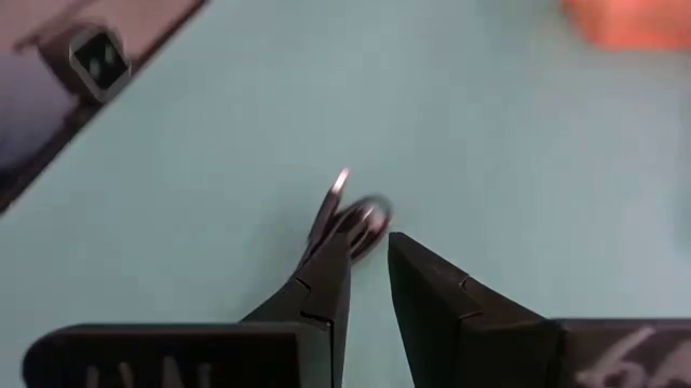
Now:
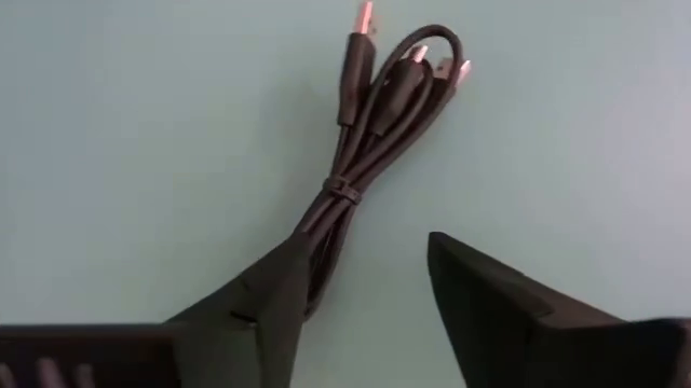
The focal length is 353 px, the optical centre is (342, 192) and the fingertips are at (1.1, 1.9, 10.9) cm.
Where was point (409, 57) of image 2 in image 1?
[363, 206]
